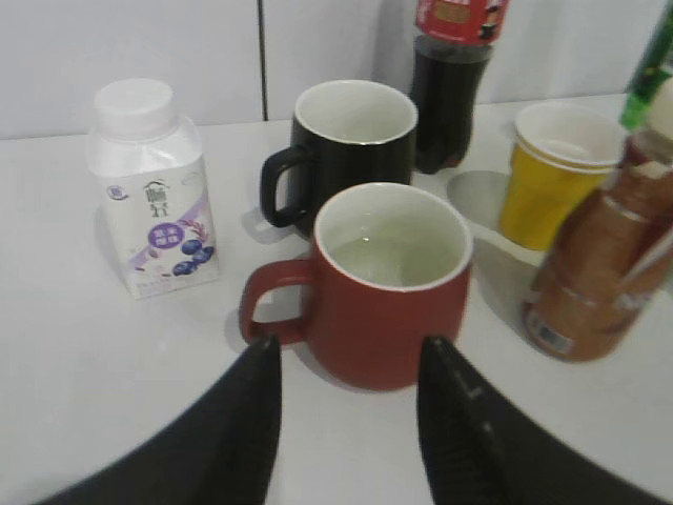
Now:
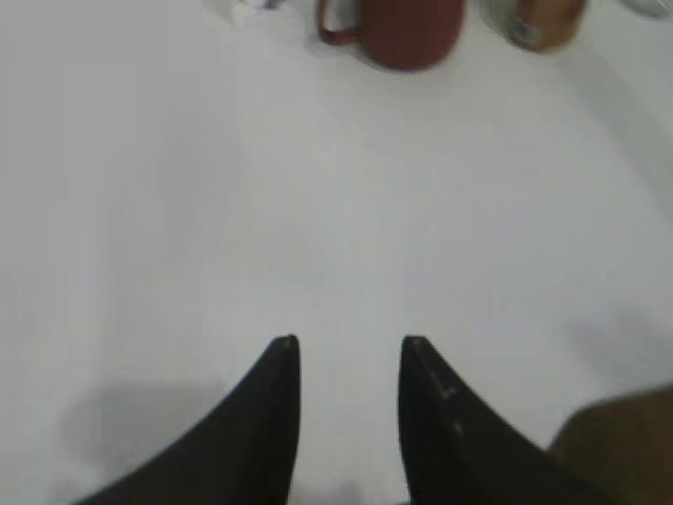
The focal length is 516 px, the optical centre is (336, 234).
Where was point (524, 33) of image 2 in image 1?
[550, 339]
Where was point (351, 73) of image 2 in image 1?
[292, 394]
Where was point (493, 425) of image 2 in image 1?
on the gripper
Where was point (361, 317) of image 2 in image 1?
out of view
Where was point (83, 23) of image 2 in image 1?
out of view
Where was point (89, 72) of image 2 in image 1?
out of view
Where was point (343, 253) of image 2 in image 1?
out of view
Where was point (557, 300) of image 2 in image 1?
out of view
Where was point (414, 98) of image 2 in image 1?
[389, 454]
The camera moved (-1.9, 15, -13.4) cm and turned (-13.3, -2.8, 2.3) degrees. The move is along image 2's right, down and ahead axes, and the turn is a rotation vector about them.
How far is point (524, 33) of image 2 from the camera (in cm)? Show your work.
Same point in image 1: (550, 339)
Lens distortion: small
With the camera's turn undone = (550, 339) rotated by (13.3, 2.8, -2.3) degrees = (578, 210)
Parallax in y = 210 - 33 = 177 px
Pixels from centre = 210 - 234 = -24 px
Depth = (focal length × move down - pixels from centre × move ahead) / parallax = (516 × 15 - (-24) × (-13.4)) / 177 = (7740 - 321.6) / 177 = 7418.4 / 177 = 41.9 cm
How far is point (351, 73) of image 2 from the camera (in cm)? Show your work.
Same point in image 1: (292, 394)
Lens distortion: small
With the camera's turn undone = (292, 394) rotated by (13.3, 2.8, -2.3) degrees = (323, 270)
Parallax in y = 270 - 73 = 197 px
Pixels from centre = 270 - 234 = 36 px
Depth = (focal length × move down - pixels from centre × move ahead) / parallax = (516 × 15 - 36 × (-13.4)) / 197 = (7740 - (-482.4)) / 197 = 8222.4 / 197 = 41.7 cm
